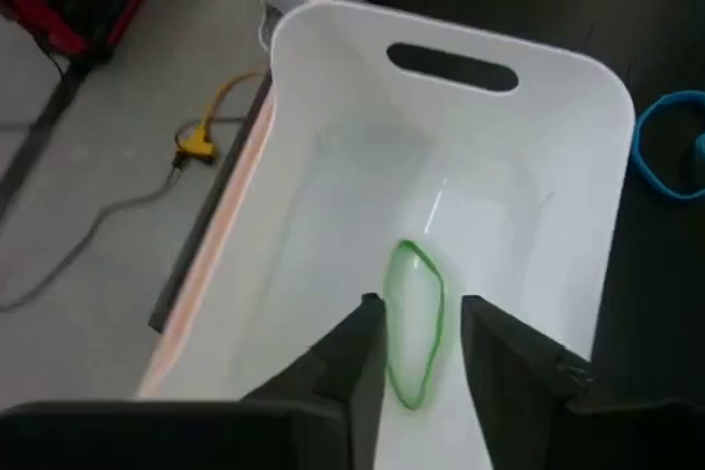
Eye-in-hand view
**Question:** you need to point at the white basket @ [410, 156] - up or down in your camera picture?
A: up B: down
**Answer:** A

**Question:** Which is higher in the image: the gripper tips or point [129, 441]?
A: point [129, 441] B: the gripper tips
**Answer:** B

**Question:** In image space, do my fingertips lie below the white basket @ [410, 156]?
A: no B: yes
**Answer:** B

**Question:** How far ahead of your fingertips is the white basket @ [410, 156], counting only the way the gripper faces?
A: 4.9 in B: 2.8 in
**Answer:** A

